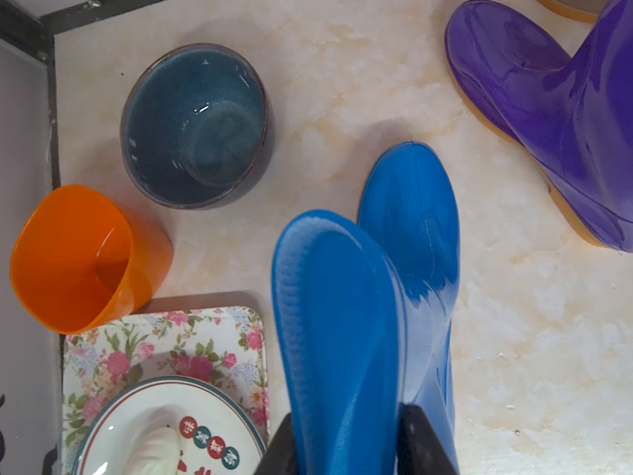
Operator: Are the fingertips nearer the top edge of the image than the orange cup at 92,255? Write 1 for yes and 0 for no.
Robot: 0
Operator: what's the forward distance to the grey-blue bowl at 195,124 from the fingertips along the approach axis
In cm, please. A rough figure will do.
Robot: ~31 cm
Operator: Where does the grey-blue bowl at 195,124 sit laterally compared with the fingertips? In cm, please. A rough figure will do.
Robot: left: 15 cm
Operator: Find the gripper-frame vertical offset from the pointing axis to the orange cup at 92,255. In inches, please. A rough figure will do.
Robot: down: 4 in
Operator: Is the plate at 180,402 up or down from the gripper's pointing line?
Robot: down
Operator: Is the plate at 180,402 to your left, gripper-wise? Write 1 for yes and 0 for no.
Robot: 1
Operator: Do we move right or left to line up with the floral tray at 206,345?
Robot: left
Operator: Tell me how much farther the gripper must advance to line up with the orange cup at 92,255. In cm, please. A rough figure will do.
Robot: ~27 cm
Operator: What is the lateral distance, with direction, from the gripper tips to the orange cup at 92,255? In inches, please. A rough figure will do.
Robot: left: 11 in
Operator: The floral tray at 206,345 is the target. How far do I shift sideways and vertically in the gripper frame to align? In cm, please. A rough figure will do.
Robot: left: 14 cm, down: 17 cm
